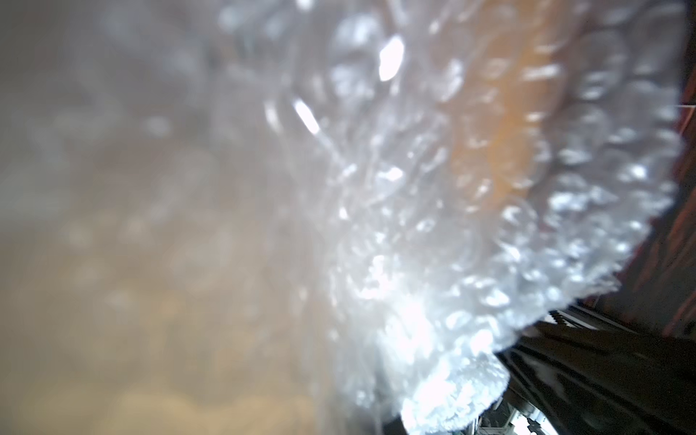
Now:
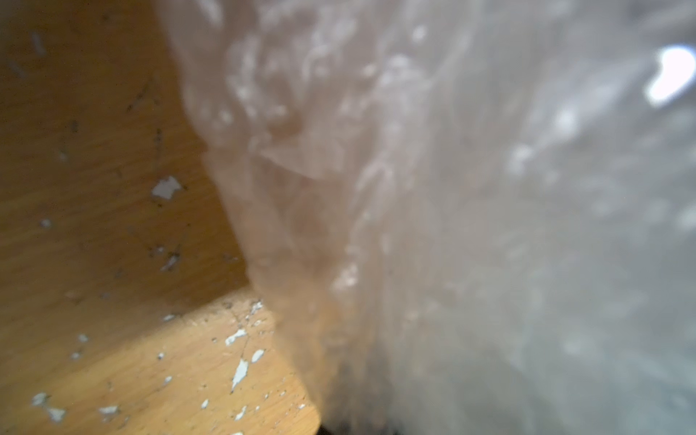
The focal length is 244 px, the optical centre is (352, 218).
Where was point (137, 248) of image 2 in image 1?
out of view
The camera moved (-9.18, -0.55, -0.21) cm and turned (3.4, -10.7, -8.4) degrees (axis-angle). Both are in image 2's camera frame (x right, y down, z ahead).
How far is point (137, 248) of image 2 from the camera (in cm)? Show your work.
Match in image 1: out of view, so can't triangulate
Estimated depth ≈ 7.7 cm
